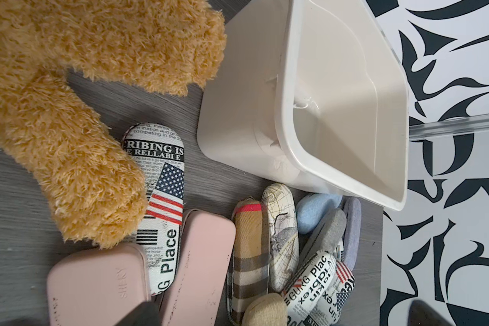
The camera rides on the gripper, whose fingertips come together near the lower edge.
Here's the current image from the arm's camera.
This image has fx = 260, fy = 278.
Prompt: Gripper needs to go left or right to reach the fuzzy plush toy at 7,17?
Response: left

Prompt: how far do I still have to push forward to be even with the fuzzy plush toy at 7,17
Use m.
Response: about 0.110 m

